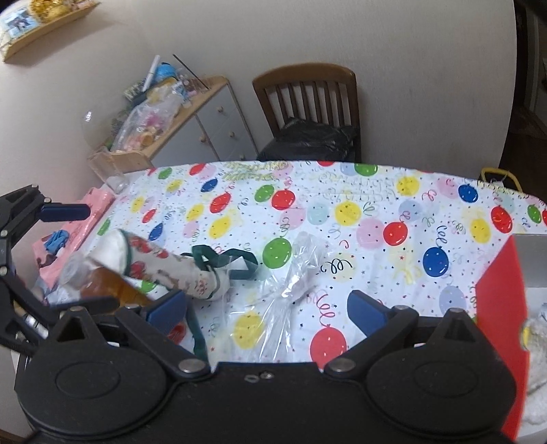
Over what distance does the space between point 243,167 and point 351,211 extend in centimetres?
24.7

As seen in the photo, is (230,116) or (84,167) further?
(230,116)

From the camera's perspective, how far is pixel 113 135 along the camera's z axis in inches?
29.51

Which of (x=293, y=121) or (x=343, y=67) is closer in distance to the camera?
(x=343, y=67)

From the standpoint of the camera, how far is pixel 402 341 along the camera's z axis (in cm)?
7.8

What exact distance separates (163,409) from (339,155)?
2.907ft

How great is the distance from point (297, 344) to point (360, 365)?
0.729 feet

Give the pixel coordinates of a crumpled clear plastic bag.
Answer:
(287,290)

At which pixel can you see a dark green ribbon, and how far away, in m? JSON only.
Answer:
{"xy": [222, 263], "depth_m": 0.301}

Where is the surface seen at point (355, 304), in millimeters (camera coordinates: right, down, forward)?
(47, 39, 131)

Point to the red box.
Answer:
[495,307]

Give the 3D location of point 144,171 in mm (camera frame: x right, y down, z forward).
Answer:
(-363, -178, 665)

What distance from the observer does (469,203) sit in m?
0.295

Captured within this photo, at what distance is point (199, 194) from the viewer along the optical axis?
0.499m

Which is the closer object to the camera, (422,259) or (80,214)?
(80,214)

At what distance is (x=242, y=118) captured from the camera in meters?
1.106

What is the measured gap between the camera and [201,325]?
0.318 m

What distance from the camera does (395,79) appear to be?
29.24 inches

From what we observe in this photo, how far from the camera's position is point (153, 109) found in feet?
2.278

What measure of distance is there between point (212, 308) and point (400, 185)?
33.5 centimetres

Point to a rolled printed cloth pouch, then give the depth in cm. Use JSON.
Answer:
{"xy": [164, 266], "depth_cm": 24.3}
